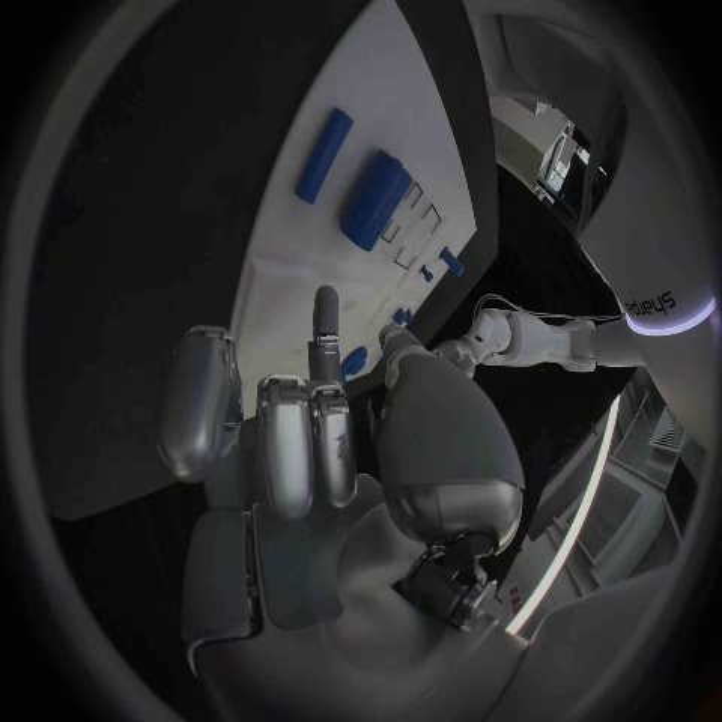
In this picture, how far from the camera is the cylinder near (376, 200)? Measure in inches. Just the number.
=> 5.2
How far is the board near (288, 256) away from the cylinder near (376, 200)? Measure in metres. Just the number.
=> 0.078
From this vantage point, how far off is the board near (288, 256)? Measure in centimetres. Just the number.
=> 15.2
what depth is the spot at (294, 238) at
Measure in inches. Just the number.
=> 5.6
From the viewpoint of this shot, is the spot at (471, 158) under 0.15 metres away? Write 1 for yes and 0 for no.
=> 0
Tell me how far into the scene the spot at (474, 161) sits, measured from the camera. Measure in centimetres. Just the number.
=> 19.7
